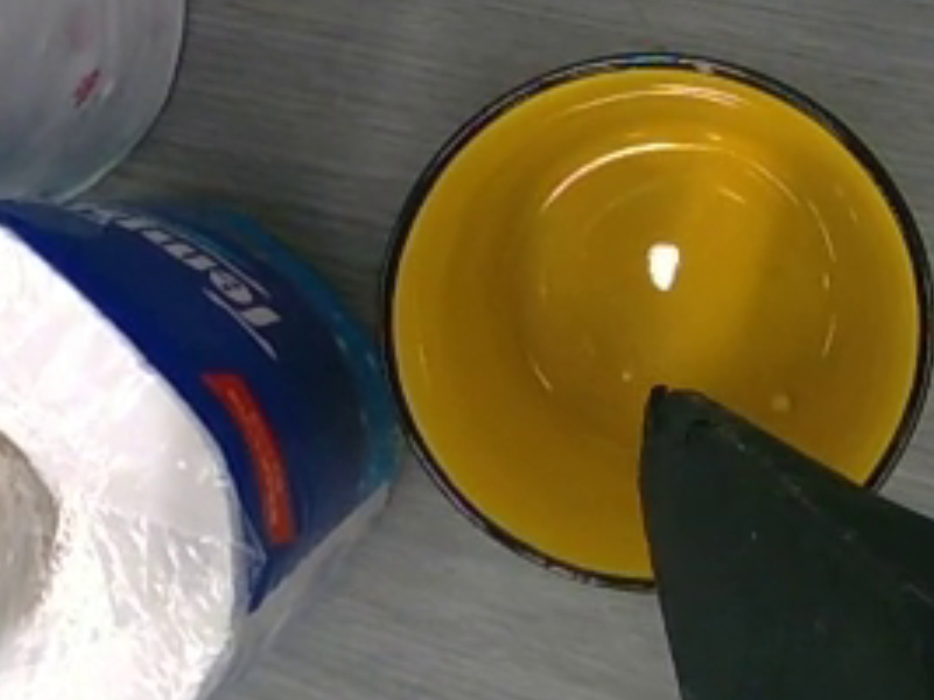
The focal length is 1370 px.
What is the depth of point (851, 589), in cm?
9.3
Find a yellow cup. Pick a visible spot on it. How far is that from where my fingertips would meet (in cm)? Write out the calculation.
Where the fingertips would meet: at (266, 426), depth ≈ 14.9 cm
Yellow cup: at (655, 299), depth ≈ 29.5 cm
Forward = object depth − fingertip depth = 29.5 − 14.9 = 14.6 cm
Right of the fingertips ≈ 8.1 cm
Down from the fingertips ≈ -1.0 cm
Straight-line distance = √(forward² + right² + down²) = √(14.6² + 8.1² + (-1.0)²) = 16.7 cm
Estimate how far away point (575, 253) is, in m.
0.298
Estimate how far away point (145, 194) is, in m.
0.341
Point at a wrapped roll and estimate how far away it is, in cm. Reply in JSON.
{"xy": [78, 474], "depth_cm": 22.3}
